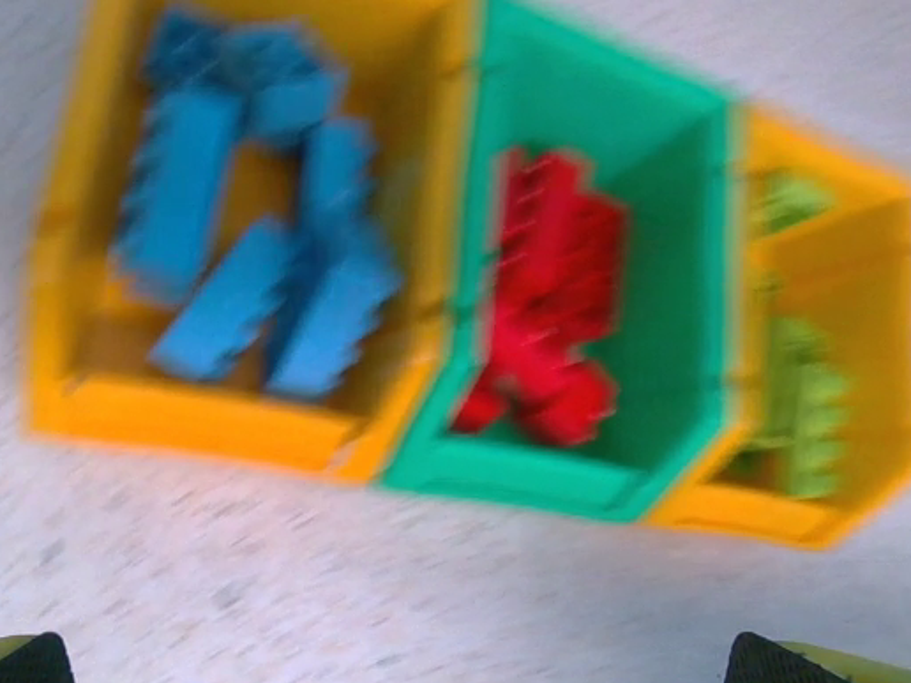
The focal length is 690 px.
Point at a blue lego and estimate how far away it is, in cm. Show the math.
Location: (223, 318)
Endpoints: (203, 283), (260, 328)
Apparent size = √((260 - 203)² + (328 - 283)²) = 73 px
Actual size ≈ 2.5 cm
Distance from the camera = focal length × actual size / apparent size = 690 × 2.5 / 73 = 23.6 cm
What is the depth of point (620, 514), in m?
0.287
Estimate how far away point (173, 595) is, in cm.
25.6
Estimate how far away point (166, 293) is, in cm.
23.3
